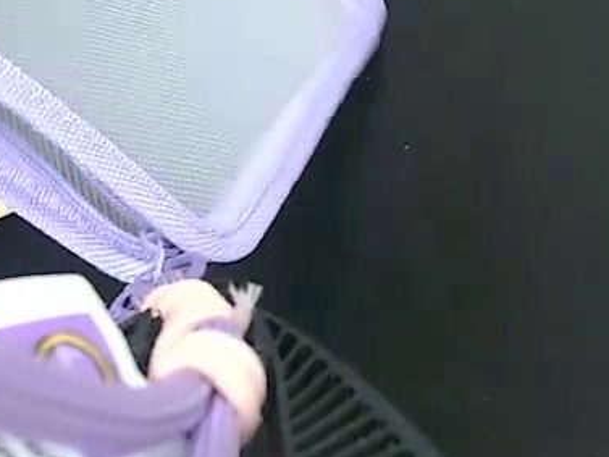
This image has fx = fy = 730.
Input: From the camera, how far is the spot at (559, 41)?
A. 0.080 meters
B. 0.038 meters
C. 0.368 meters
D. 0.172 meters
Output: C
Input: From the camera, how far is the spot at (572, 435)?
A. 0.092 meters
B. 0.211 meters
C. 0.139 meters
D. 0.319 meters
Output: D
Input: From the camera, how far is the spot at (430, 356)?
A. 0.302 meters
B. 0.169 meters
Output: A
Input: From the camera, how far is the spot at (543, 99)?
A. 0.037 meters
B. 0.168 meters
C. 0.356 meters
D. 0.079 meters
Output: C
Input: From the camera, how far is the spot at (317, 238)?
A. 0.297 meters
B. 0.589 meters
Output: A
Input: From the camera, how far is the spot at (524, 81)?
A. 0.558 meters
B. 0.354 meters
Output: B
